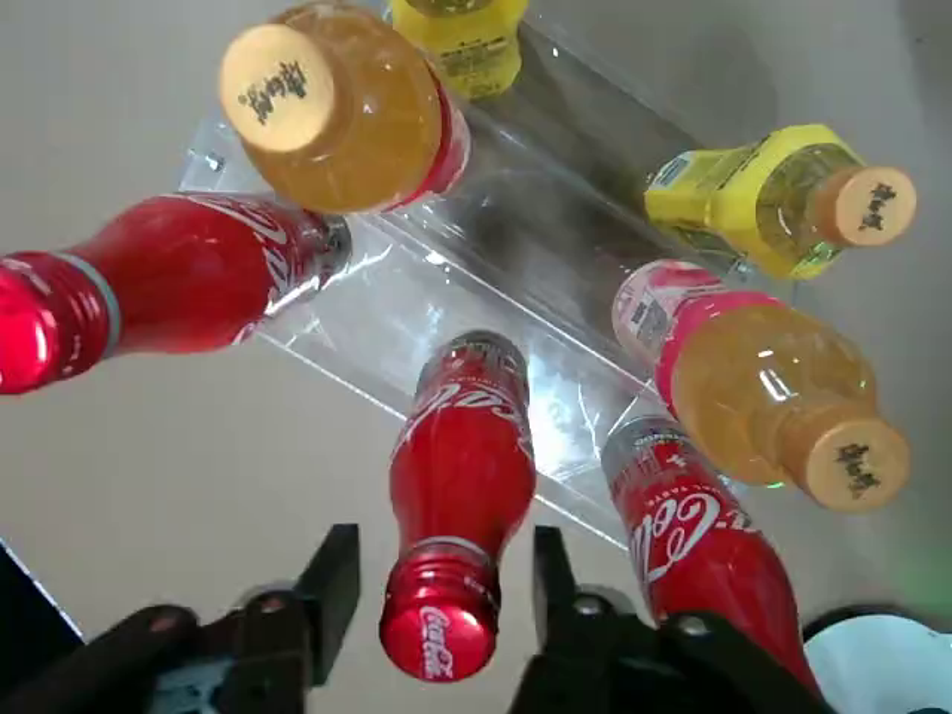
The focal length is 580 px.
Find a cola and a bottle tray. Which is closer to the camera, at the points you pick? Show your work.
Cola: pixel (455, 490), depth ≈ 16.7 cm
Bottle tray: pixel (490, 299), depth ≈ 29.8 cm
Compare the depths: 16.7 < 29.8
Answer: cola
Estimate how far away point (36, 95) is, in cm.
41.9
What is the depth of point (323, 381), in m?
0.47
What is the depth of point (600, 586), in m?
0.51
